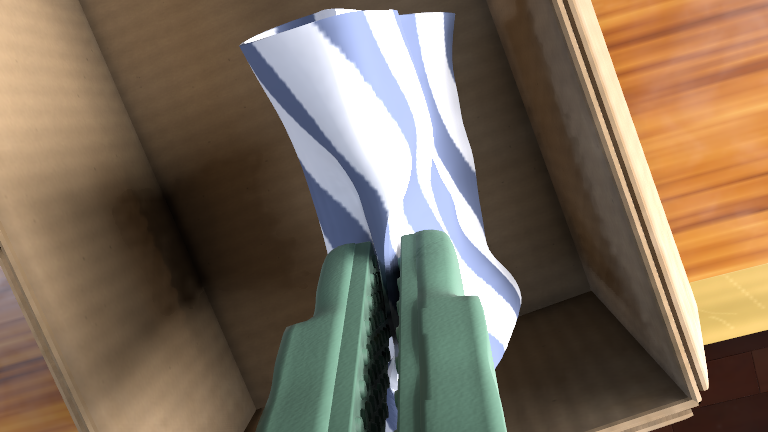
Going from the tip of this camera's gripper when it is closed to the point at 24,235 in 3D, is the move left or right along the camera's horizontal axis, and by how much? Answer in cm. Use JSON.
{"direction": "left", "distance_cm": 10.8}

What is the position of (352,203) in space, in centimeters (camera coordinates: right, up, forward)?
(-0.7, 0.3, 15.4)

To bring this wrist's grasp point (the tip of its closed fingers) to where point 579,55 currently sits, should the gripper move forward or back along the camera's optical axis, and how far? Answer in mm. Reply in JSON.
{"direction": "forward", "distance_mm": 29}

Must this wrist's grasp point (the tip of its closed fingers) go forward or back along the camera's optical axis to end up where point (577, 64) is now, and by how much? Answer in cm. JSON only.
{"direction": "forward", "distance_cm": 2.9}

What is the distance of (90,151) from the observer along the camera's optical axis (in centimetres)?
26.4

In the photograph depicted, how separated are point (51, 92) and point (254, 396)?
15.9 cm

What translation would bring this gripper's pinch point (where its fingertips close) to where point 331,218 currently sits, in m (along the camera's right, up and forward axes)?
(-0.014, 0.013, 0.007)

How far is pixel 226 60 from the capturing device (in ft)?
0.994

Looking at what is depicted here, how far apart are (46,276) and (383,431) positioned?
0.446ft

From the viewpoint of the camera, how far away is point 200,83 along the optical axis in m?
0.305

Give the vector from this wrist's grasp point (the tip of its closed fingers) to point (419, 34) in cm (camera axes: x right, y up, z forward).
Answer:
(0.7, 6.2, 3.6)

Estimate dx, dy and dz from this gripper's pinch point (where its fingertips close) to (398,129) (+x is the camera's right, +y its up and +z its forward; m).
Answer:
(0.000, 0.030, -0.017)

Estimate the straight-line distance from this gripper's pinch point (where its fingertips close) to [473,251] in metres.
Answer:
0.059

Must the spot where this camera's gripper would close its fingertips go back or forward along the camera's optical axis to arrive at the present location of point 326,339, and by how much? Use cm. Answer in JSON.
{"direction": "back", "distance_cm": 3.7}

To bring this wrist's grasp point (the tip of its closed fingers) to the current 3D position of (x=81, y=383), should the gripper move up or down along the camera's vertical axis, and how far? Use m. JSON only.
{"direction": "down", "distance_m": 0.036}

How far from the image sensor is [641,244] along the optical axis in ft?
0.614

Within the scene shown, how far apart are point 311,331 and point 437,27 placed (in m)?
0.110

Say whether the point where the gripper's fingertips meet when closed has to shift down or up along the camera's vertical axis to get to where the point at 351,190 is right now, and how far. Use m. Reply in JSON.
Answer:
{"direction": "up", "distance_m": 0.019}

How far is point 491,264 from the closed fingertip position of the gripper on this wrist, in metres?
0.067

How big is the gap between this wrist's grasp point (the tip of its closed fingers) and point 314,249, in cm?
16.4
